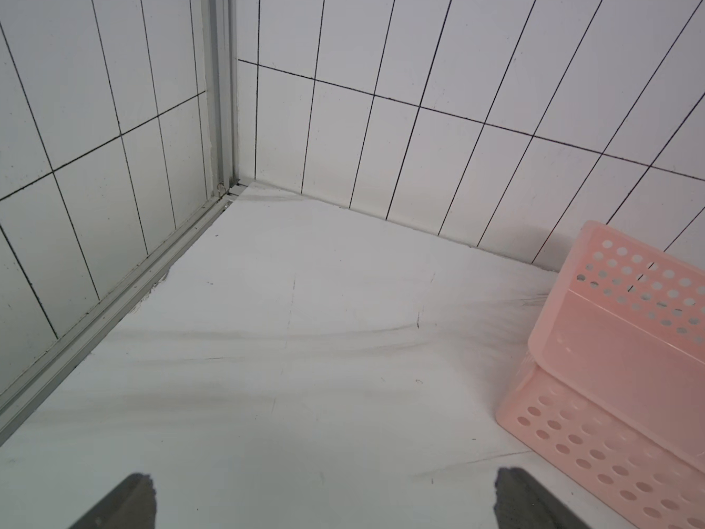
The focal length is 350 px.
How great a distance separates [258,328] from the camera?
314 mm

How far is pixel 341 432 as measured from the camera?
0.857ft

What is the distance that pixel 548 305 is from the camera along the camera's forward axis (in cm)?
30.6

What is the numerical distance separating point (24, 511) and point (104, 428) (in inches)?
2.19

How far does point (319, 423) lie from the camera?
26.2cm

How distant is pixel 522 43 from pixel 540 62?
26 mm

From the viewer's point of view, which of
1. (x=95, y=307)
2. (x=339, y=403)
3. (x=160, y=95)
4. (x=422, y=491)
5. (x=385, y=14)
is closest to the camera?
(x=422, y=491)

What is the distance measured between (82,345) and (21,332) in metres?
0.048

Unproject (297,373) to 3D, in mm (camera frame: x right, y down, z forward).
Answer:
(-47, 86, 288)

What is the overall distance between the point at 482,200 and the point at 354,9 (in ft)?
0.872

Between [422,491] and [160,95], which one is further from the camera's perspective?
[160,95]

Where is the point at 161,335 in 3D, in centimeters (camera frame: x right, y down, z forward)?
(-16.6, 5.8, 28.3)

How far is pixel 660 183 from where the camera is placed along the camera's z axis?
45.7cm

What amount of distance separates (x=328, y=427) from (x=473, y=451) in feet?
0.366

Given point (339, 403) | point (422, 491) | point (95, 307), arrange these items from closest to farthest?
point (422, 491) < point (339, 403) < point (95, 307)

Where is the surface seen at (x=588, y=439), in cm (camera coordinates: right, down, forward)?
(15.4, 11.0, 25.5)

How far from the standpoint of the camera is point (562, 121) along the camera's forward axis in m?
0.437

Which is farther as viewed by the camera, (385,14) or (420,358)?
(385,14)

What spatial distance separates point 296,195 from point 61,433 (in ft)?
1.232

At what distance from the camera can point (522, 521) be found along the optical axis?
0.085 metres

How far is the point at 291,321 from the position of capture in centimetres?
32.9

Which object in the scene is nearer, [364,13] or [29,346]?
[29,346]

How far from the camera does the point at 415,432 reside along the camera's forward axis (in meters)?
0.277
